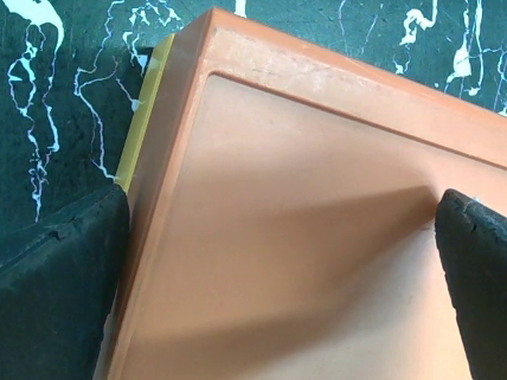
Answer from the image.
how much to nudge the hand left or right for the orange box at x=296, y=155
4 millimeters right
